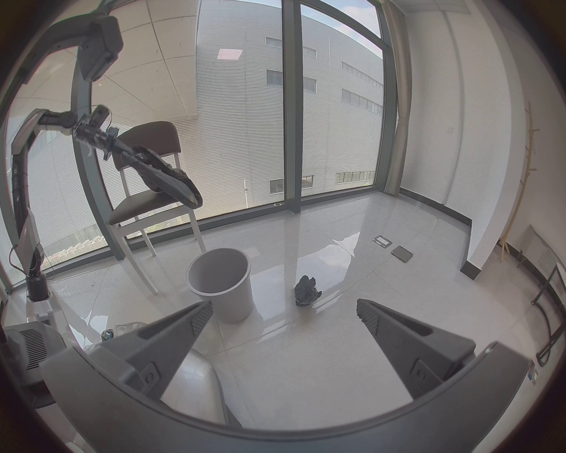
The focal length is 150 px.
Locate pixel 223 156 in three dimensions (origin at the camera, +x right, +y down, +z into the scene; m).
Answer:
(-0.441, -0.519, 1.024)

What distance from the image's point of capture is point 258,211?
1283mm

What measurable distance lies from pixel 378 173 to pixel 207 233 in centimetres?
231.0

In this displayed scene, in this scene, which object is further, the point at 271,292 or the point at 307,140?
the point at 307,140

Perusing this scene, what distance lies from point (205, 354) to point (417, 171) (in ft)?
9.106

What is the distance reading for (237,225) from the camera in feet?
3.858

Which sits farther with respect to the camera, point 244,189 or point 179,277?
point 244,189

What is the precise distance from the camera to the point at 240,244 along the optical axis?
970mm

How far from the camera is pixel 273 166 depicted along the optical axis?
1.246m

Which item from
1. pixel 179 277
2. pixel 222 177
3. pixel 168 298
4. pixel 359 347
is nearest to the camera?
pixel 359 347

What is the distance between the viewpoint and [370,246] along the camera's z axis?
94.6 cm

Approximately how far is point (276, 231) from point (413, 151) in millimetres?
2197

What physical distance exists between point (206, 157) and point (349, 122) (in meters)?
1.470

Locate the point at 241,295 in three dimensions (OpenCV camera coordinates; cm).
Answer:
(-13.6, 22.4, 46.7)

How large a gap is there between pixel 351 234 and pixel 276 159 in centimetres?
85.6

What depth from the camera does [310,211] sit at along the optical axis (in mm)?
1374

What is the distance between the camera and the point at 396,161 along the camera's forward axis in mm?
1648

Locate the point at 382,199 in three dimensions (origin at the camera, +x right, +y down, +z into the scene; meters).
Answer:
(1.249, -0.342, 1.691)

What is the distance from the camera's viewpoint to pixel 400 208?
1482mm

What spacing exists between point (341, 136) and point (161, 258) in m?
1.913

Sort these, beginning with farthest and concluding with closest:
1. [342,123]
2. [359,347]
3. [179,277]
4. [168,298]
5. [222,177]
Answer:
[342,123], [222,177], [179,277], [168,298], [359,347]

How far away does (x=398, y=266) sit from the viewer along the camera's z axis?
772 millimetres
